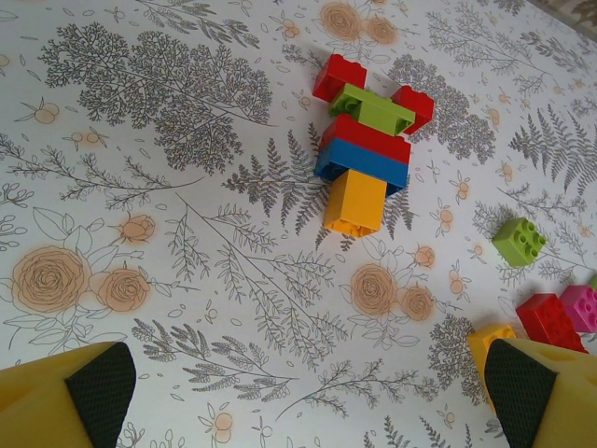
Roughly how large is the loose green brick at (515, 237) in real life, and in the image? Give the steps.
True size ≈ 4.0 cm
Edges: (504, 224), (534, 259)
Apparent size = √((534 - 504)² + (259 - 224)²) = 46 px
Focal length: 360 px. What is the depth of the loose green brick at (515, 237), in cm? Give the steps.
Depth = focal length · true size / apparent size = 360 · 4.0 / 46 = 31.3 cm
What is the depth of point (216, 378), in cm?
23.3
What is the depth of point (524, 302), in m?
0.328
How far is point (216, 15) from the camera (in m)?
0.286
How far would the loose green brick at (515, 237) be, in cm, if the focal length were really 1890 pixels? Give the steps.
Depth = focal length · true size / apparent size = 1890 · 4.0 / 46 = 164.3 cm
